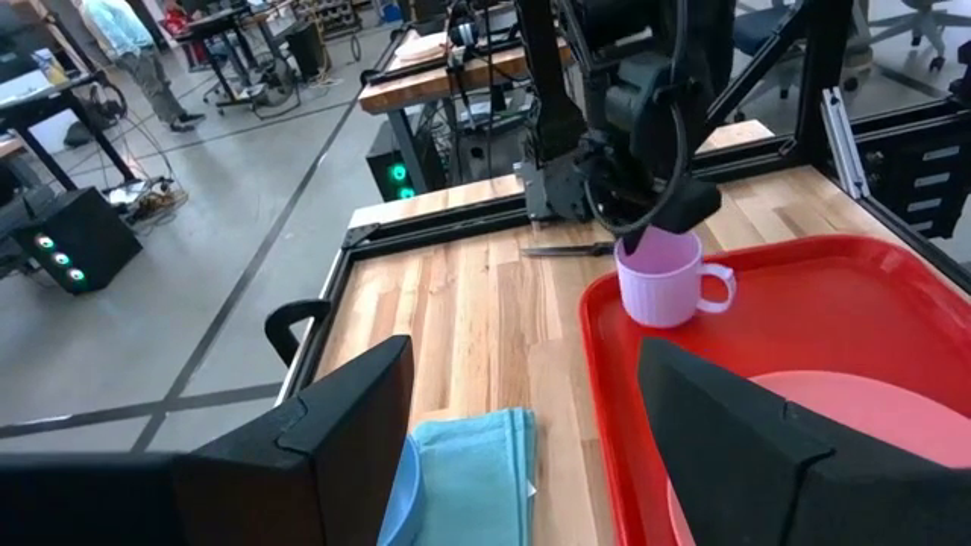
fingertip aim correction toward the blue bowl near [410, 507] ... 0.074 metres left, 0.251 metres down.
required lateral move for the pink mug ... Right.
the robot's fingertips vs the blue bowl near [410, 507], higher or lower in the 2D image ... Higher.
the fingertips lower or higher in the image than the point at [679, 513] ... Higher.
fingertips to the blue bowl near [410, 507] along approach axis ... 0.208 metres.
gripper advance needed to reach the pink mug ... 0.375 metres.
